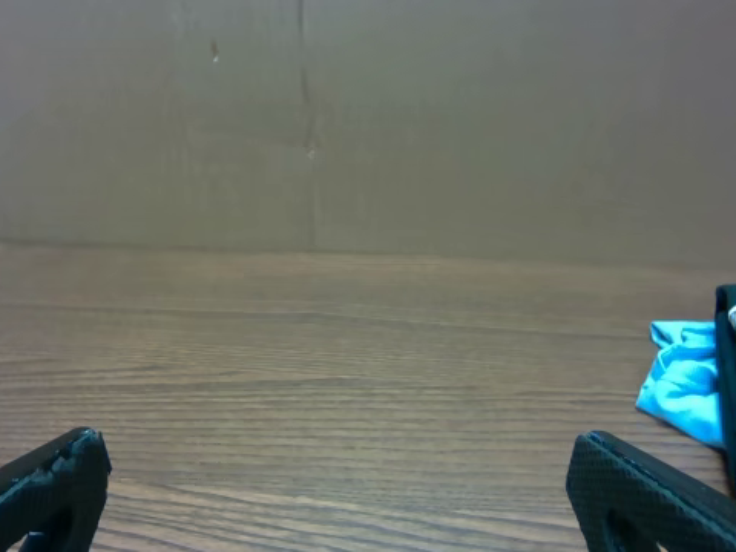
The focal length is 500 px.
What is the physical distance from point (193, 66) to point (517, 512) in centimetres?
54.1

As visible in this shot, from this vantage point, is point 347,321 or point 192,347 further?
point 347,321

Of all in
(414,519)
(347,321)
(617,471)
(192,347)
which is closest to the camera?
(617,471)

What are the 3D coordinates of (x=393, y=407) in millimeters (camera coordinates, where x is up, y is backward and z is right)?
(-100, -384, 19)

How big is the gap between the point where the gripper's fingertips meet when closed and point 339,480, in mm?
245

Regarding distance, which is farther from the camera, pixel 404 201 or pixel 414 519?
pixel 404 201

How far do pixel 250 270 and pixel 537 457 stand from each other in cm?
38.5

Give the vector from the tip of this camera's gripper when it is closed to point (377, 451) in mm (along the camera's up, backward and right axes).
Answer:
(-86, -248, 13)

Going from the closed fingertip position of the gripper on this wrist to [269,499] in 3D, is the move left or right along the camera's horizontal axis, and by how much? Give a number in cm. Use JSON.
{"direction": "left", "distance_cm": 5.6}

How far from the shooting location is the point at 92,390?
39.5 centimetres

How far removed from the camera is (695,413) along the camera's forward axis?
14.06 inches

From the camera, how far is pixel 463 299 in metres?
0.536

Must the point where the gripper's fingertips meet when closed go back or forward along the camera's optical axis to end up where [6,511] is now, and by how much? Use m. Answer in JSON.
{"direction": "back", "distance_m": 0.030}

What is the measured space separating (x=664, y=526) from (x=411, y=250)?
1.859ft

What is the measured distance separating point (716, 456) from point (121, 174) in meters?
0.665

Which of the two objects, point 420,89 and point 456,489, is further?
point 420,89

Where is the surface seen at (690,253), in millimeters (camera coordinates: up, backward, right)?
(26, -605, 379)

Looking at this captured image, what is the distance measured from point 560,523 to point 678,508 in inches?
10.31

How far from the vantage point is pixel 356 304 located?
528mm

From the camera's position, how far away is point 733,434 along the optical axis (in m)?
0.326

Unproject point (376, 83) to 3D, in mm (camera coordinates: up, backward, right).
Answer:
(213, -550, 9)

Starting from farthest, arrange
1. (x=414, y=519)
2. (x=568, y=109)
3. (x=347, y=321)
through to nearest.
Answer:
(x=568, y=109) → (x=347, y=321) → (x=414, y=519)

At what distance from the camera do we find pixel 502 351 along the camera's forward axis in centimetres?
45.2

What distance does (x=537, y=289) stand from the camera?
21.99 inches

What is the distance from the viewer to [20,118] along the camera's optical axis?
598 mm

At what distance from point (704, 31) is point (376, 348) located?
0.447 m

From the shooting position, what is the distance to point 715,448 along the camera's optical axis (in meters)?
0.352
